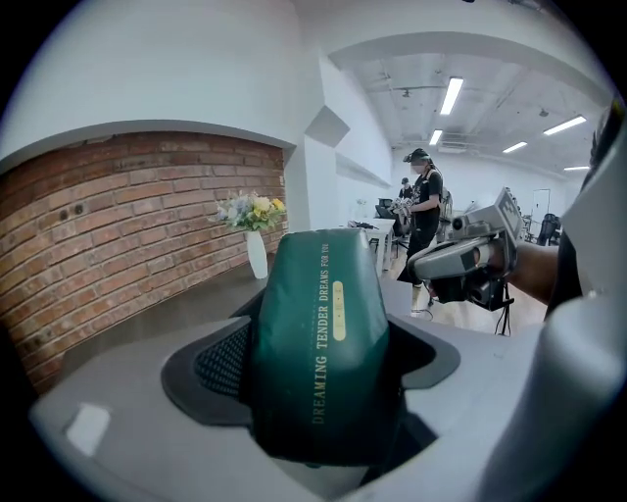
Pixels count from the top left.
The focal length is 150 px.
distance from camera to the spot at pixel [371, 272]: 97 millimetres
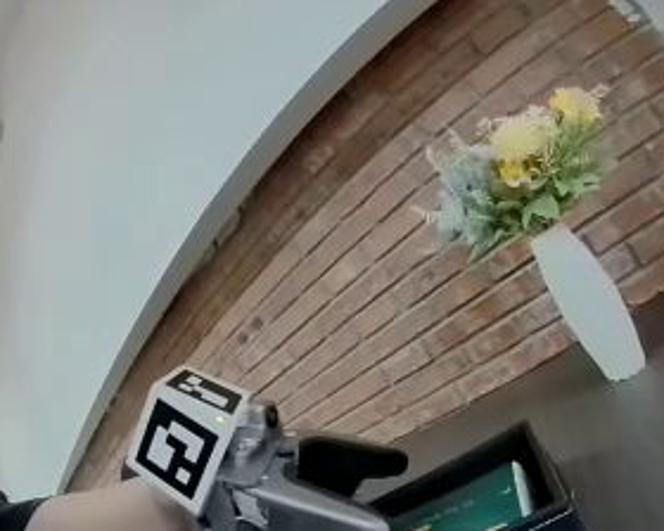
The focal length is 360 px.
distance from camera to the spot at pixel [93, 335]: 1034 millimetres
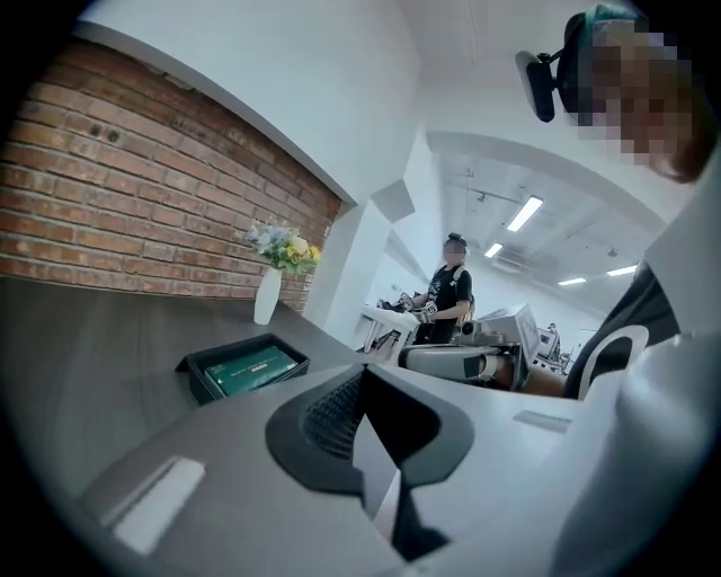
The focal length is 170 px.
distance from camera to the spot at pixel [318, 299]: 963 millimetres
